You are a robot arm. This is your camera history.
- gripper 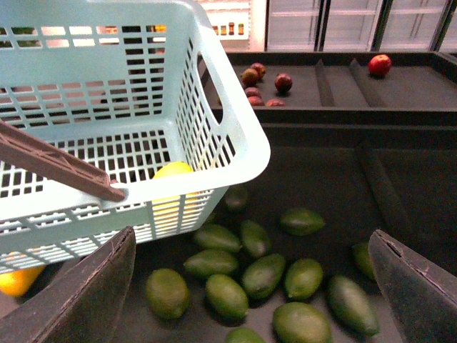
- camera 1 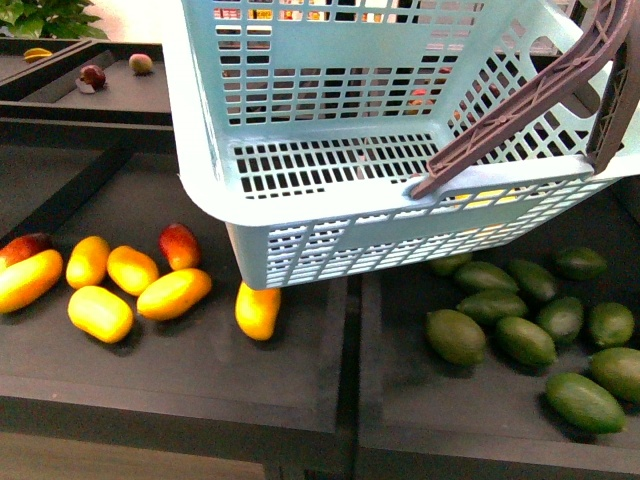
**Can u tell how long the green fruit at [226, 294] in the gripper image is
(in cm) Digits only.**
7.3

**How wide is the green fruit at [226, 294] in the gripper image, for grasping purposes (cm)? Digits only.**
4.9

